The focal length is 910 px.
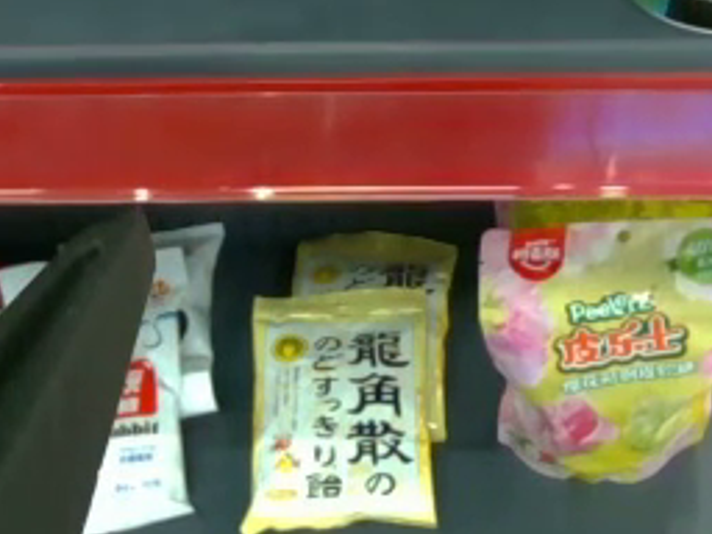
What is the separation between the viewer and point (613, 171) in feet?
0.99

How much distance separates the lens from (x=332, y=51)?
0.971 feet

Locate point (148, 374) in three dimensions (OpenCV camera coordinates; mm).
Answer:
(-160, 84, 722)

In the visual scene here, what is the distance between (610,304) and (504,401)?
147mm

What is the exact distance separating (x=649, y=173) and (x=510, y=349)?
311 millimetres

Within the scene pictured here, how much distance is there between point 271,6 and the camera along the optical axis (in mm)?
315

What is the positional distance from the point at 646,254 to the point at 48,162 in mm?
396

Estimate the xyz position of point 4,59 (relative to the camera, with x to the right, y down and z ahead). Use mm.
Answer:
(-113, -67, 301)

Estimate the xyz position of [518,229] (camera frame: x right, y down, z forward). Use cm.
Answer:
(10.8, -2.5, 58.7)

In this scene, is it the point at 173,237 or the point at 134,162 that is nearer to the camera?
the point at 134,162

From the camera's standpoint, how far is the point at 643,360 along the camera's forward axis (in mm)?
592

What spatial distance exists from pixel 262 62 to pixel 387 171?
0.05 m

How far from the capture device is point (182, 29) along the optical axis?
0.31m

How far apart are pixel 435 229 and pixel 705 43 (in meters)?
0.55

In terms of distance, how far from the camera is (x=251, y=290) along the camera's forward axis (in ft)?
2.64

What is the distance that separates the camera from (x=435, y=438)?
72.5 centimetres

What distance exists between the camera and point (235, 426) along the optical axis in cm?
73.1

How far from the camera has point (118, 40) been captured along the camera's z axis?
31.1cm

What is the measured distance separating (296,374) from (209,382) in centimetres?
7.1
